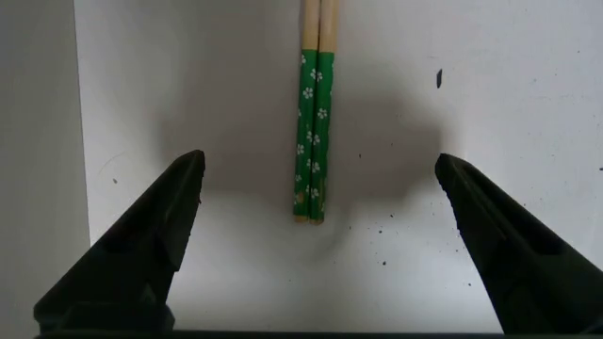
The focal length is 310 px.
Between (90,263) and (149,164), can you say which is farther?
(149,164)

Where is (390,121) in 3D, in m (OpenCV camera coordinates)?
(0.039, -0.021, 0.134)

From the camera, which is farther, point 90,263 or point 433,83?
point 433,83

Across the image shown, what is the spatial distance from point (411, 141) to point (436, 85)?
0.084 feet

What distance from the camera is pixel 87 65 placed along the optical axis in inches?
5.16

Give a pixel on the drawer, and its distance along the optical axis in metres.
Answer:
(490,94), 0.130 metres

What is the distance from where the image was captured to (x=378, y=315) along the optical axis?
0.155m

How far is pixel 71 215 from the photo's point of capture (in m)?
0.143

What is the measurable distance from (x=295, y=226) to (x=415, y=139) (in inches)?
2.65

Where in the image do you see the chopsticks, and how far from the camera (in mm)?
(314, 122), 132 mm

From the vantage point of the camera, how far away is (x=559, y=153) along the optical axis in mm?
135

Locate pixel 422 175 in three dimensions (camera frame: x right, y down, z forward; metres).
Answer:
(0.055, 0.003, 0.139)

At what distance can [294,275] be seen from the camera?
15.1cm

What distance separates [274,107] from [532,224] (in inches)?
3.91

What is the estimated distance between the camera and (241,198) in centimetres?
14.4

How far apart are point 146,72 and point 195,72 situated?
0.84 inches

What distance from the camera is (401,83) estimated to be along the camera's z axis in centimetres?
13.0

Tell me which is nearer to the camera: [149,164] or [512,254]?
[512,254]

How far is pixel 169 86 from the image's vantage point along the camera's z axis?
0.437 ft
